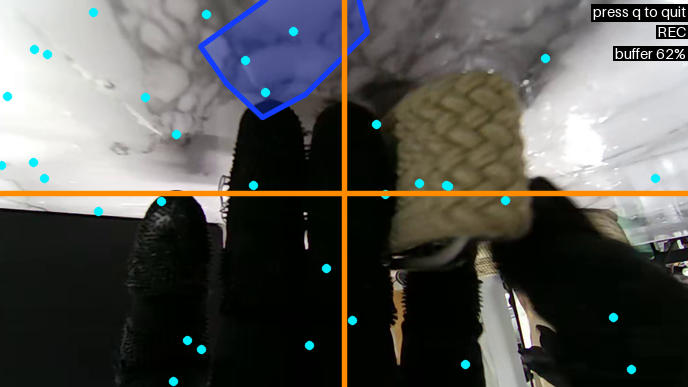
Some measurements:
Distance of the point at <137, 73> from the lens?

2.9 in

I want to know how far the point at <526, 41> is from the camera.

3.3 in

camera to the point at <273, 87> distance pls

3.4 in

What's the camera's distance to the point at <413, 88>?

3.8 in

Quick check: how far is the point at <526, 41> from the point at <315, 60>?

1.9 in

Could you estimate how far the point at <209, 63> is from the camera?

3.0 in

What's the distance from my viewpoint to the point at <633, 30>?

3.4 in

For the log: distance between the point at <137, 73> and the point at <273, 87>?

1.1 in

